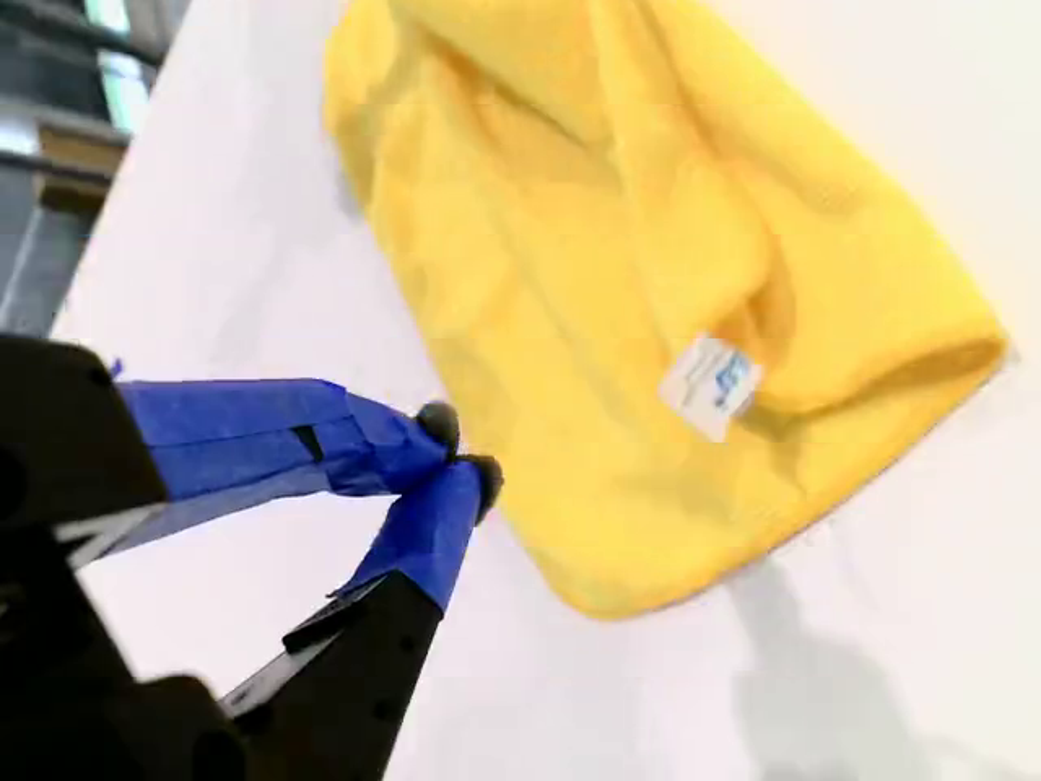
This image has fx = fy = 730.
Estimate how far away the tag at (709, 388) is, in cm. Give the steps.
Physical size ≈ 2.9 cm
Endpoints: (687, 419), (736, 351)
Apparent size = √((736 - 687)² + (419 - 351)²) = 84 px
Depth = focal length × physical size / apparent size = 730 × 2.9 / 84 = 25.2 cm
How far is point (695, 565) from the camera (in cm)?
25.2
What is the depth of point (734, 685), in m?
0.24
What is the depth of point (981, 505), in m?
0.20
